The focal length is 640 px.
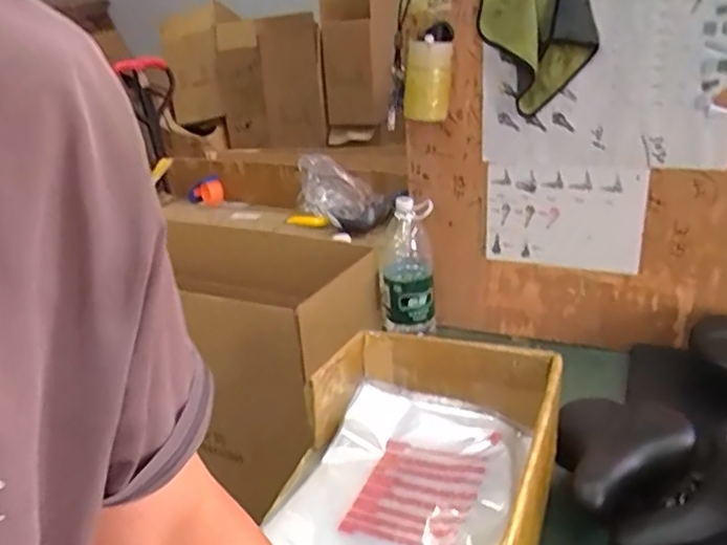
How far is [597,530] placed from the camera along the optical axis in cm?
82.7

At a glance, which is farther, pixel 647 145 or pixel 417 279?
pixel 417 279

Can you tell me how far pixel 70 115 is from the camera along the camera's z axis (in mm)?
248

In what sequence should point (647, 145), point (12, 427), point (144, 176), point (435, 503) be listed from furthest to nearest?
1. point (647, 145)
2. point (435, 503)
3. point (144, 176)
4. point (12, 427)

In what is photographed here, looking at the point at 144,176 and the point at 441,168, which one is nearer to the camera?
the point at 144,176

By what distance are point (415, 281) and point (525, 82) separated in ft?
1.354

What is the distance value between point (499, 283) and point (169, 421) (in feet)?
3.300

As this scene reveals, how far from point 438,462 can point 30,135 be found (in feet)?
2.494

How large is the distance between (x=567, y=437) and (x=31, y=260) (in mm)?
797

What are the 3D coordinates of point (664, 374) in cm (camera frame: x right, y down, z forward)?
(52.4, 17.8, 111.2)

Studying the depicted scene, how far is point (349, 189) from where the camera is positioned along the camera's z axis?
177.2 centimetres

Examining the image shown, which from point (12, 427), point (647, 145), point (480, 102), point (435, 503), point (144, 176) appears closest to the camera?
point (12, 427)

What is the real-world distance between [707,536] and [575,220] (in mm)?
608

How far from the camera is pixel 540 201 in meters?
1.196

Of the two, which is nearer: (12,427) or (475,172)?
(12,427)

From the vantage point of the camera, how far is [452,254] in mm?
1316

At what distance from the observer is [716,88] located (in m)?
1.005

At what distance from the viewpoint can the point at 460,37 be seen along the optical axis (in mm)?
1175

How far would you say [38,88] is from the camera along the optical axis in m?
0.238

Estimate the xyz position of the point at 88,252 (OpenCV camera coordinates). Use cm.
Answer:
(-11.2, -0.8, 26.0)

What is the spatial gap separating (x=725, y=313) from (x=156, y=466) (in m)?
1.091

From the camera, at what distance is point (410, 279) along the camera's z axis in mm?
1237

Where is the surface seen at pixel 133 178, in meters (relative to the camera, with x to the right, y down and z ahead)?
(-0.098, -0.040, 0.273)
